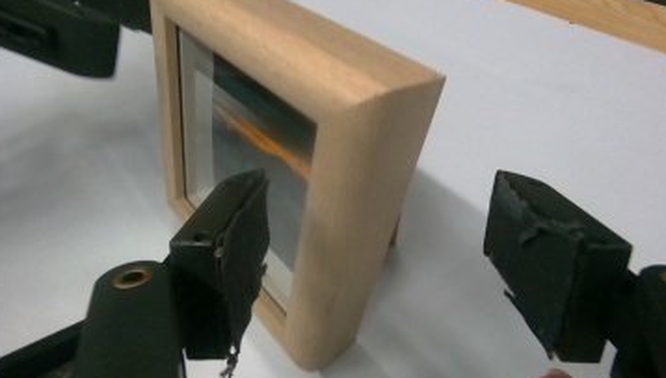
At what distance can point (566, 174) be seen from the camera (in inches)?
8.24

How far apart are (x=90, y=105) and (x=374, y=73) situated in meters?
0.28

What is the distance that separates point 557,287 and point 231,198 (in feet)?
0.21

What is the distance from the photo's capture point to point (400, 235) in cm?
20.1

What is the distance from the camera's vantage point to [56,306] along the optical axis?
0.662 ft

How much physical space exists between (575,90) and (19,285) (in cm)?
33.6

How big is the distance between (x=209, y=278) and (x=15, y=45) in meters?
0.14

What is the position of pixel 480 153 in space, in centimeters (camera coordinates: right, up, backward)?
(8.3, 2.0, -22.6)

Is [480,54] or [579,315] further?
[480,54]

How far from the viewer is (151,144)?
0.877 feet

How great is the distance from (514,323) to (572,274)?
4.43 inches

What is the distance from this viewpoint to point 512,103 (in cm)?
24.6

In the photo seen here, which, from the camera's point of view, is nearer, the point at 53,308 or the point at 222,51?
the point at 222,51

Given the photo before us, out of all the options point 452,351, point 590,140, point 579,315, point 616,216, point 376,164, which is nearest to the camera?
point 579,315

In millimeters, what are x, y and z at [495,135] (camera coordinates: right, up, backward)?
(94, 31, -233)

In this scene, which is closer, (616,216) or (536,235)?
(536,235)

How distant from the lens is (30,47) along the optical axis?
0.15 m

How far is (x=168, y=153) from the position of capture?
7.39 inches

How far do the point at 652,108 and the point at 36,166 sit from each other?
1.265 feet

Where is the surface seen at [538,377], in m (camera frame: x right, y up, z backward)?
(0.079, -0.072, -0.154)

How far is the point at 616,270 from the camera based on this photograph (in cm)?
6.7

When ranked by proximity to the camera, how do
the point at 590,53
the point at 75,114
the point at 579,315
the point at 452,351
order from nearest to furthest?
the point at 579,315 → the point at 452,351 → the point at 590,53 → the point at 75,114

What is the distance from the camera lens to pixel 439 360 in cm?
16.3
